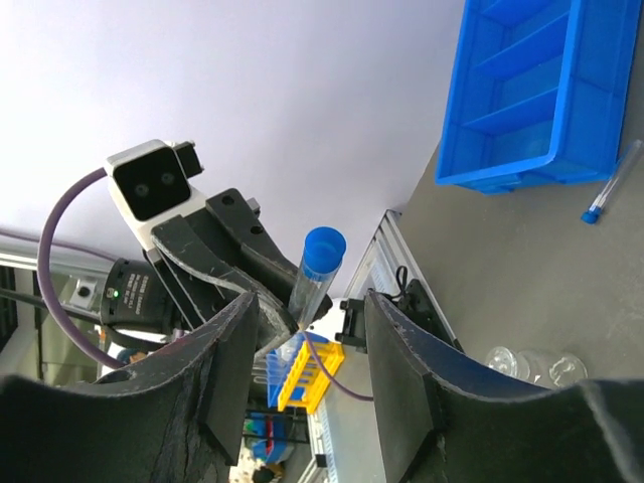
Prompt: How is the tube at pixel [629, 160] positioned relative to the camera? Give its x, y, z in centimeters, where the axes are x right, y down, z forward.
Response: [29.6, -8.1, 37.6]

